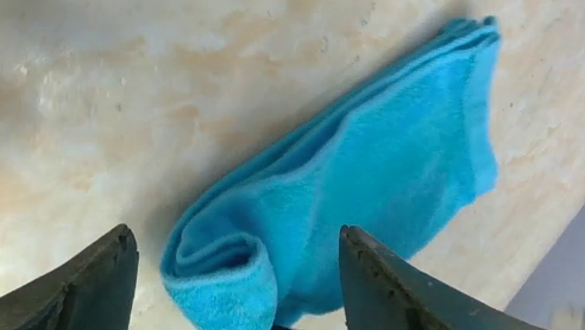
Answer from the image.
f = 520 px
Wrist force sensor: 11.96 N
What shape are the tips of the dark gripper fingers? The tips of the fingers are rounded.
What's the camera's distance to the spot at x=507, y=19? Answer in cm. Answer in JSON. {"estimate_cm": 31.1}
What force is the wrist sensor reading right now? 11.96 N
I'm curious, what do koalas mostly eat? Koalas mostly eat eucalyptus leaves.
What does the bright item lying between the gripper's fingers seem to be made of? It seems to be made of soft fabric.
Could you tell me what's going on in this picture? A blue, towel-like cloth lies partly folded on a mottled beige surface, with two dark gripper fingers reaching in from the bottom edge.
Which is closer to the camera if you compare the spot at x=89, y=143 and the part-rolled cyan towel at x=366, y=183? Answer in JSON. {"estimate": "spot at x=89, y=143"}
